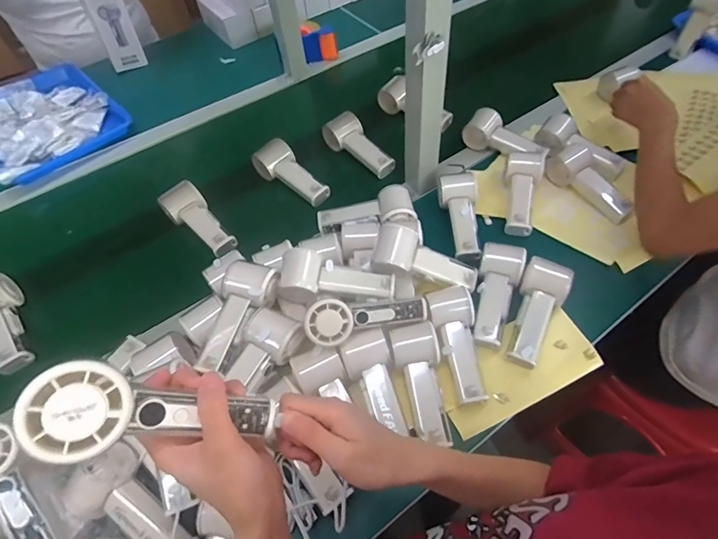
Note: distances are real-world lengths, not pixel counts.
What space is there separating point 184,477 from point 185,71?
3.829 ft

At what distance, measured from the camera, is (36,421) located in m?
0.26

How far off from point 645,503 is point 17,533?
541 millimetres

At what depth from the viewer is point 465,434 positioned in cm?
52.0

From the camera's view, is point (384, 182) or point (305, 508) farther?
point (384, 182)

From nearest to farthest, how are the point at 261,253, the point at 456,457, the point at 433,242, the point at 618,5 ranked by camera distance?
the point at 456,457, the point at 261,253, the point at 433,242, the point at 618,5

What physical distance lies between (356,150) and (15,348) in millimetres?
589

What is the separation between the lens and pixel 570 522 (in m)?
0.30

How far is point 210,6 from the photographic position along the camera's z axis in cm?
105.1

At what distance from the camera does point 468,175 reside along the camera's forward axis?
2.250ft

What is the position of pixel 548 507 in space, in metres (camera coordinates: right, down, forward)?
(0.148, 0.185, 0.333)

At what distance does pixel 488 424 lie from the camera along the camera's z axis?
52.4cm

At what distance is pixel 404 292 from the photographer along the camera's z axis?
609 mm

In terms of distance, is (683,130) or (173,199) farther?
(683,130)

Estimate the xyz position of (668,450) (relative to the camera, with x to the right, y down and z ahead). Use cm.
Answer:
(58.2, 33.9, 78.9)

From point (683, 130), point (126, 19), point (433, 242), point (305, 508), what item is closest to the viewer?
point (305, 508)

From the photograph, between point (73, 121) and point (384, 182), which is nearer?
point (384, 182)

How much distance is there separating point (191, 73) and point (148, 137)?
400 millimetres

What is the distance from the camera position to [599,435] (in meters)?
0.97

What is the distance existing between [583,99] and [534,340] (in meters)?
0.62

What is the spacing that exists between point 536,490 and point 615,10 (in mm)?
1540

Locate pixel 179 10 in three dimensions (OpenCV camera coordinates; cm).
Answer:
(-95.3, -138.2, 230.3)

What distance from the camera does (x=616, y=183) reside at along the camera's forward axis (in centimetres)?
72.7
